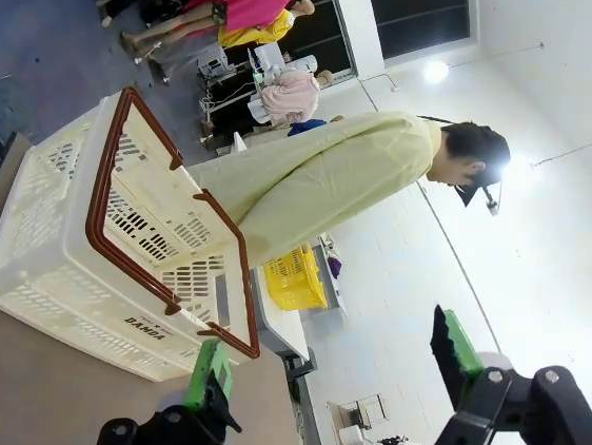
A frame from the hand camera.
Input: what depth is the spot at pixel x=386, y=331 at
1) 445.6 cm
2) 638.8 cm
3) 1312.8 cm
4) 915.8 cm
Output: 1
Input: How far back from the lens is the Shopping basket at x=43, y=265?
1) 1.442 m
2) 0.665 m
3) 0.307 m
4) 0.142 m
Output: 3
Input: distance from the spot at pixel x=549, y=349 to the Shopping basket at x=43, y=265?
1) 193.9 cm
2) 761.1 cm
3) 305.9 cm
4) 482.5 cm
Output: 4
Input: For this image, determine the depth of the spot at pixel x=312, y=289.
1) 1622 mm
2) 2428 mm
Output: 1
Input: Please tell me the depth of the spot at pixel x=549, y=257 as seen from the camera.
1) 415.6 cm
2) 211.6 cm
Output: 1
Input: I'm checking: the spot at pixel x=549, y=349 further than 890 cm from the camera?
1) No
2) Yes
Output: 1
